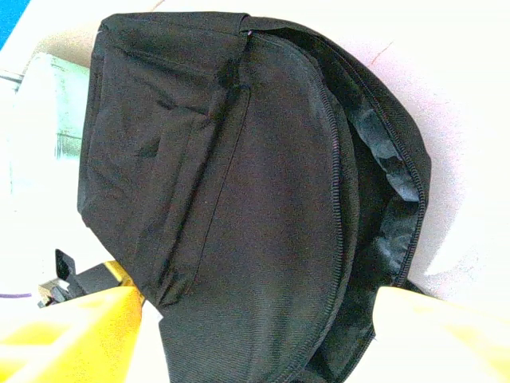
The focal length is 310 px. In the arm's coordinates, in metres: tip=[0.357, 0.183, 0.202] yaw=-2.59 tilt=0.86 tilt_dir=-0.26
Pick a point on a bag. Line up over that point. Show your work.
Bag: pixel (256, 171)
Where the gripper would land: (388, 265)
Error right in the picture ≈ -0.098 m
Error up in the picture ≈ 0.067 m
Picture right, in the arm's axes = (cos(yaw), sin(yaw)) = (cos(-2.59), sin(-2.59)) = (-0.852, -0.524)
Picture up, in the arm's axes = (-sin(yaw), cos(yaw)) = (0.524, -0.852)
Move = error right × picture right + error up × picture up = -0.098 × (-0.852, -0.524) + 0.067 × (0.524, -0.852) = (0.119, -0.006) m
Goal = tip + move = (0.357, 0.183) + (0.119, -0.006) = (0.476, 0.177) m
Distance to move = √(0.119² + (-0.006)²) = 0.119 m
Lined up to begin with (within 0.02 m)? 0.119 ≥ 0.02, so no
